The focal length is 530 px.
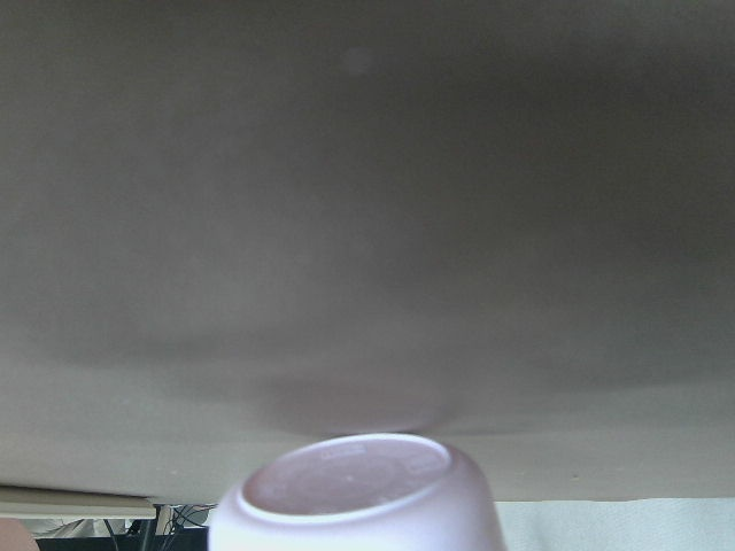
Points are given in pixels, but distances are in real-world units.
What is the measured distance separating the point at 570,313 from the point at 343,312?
25mm

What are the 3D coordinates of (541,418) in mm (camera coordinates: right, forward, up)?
(39, 119, -31)

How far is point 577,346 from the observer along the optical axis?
7.1 centimetres

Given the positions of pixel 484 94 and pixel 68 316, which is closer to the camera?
pixel 484 94

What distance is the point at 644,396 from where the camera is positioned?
9.9 centimetres

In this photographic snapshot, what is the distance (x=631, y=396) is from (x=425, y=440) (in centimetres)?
4.6

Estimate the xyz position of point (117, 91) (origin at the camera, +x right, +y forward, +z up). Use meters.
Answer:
(-0.014, 0.029, 0.010)

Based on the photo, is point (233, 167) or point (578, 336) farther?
point (578, 336)

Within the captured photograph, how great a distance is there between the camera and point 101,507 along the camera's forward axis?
1.190ft

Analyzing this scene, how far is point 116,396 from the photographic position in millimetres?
97

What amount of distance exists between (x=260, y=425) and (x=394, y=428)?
32 millimetres

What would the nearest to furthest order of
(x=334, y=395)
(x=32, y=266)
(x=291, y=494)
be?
(x=32, y=266) → (x=334, y=395) → (x=291, y=494)

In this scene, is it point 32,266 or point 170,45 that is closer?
point 170,45

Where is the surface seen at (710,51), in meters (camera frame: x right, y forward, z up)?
(0.017, 0.027, 0.011)

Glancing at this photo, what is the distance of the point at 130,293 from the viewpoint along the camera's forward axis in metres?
0.055

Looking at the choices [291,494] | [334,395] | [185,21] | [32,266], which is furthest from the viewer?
[291,494]

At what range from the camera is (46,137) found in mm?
33

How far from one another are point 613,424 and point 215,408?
0.091m

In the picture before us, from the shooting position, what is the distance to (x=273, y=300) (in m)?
0.057

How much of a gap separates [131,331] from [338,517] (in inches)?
2.30

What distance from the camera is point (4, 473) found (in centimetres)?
23.9

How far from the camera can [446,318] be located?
62 millimetres

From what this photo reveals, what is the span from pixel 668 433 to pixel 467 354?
0.314 feet
